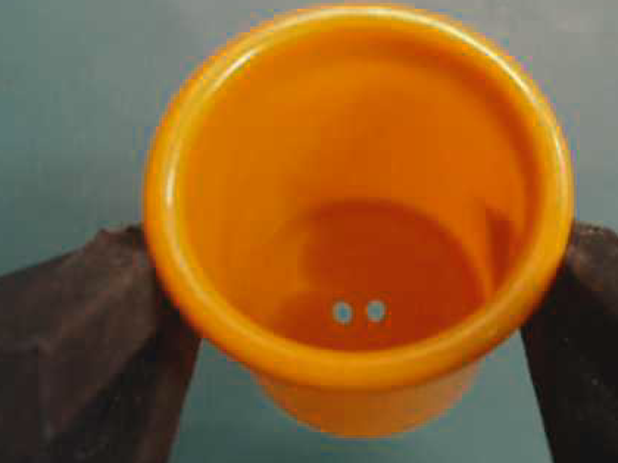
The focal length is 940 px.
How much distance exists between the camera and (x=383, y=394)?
0.388 ft

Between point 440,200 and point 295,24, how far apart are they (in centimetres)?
4.1

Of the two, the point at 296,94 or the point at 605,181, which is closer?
the point at 296,94

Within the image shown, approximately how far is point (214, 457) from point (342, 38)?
3.75 inches

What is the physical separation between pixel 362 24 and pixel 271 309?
0.175 feet

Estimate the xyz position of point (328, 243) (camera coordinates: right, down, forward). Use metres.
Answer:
(0.003, 0.002, 0.164)

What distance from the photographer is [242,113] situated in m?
0.139

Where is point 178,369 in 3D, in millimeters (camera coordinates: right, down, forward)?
(-19, 20, 138)

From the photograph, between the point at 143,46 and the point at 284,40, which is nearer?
the point at 284,40

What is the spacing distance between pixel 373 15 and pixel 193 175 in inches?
1.38

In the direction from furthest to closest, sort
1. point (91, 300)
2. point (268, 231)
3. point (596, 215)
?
point (596, 215) > point (268, 231) > point (91, 300)

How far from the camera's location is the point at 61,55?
0.800 feet

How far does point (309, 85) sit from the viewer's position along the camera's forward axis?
0.471 feet

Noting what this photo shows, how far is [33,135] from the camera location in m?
0.232

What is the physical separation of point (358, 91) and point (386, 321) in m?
0.043

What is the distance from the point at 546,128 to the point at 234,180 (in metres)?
0.049

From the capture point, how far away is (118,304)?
0.106 m

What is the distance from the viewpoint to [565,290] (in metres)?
0.116

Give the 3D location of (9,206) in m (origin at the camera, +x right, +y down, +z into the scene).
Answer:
(-0.070, -0.006, 0.223)

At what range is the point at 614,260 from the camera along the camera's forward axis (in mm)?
111

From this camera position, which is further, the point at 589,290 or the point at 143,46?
the point at 143,46

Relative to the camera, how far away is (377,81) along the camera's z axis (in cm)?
14.4

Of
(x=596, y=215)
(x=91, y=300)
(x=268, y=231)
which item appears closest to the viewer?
(x=91, y=300)
